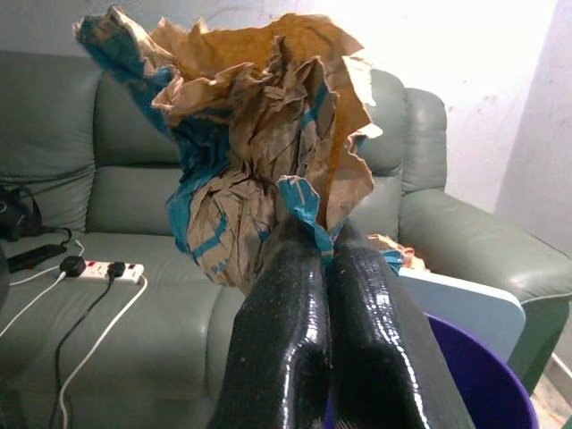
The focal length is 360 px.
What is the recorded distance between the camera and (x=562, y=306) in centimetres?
72.1

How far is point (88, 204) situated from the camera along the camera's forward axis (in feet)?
3.794

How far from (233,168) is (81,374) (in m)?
0.763

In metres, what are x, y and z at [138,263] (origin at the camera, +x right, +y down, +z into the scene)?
(-0.379, 0.136, 0.940)

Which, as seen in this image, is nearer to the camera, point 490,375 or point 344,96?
point 344,96

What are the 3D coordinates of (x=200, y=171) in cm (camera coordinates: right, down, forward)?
(-3.3, -1.6, 14.2)

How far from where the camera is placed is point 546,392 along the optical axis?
107.4 centimetres

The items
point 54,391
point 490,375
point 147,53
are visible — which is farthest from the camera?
point 54,391

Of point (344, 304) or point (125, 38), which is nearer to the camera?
point (344, 304)

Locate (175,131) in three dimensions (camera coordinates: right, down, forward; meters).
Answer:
(-0.039, -0.028, 0.130)

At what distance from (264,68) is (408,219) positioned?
105.3 centimetres

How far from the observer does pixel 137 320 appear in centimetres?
74.0

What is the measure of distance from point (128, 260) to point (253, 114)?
942mm

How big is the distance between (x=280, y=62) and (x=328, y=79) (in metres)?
0.019

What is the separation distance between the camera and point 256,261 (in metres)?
0.121

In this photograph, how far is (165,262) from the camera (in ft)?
3.123

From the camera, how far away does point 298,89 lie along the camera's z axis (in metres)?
0.100

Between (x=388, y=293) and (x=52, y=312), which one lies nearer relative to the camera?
(x=388, y=293)

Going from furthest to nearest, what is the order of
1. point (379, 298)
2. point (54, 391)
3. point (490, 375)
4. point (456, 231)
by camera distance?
point (456, 231) > point (54, 391) > point (490, 375) > point (379, 298)

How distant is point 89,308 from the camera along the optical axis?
0.761m

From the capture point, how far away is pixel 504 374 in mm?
442
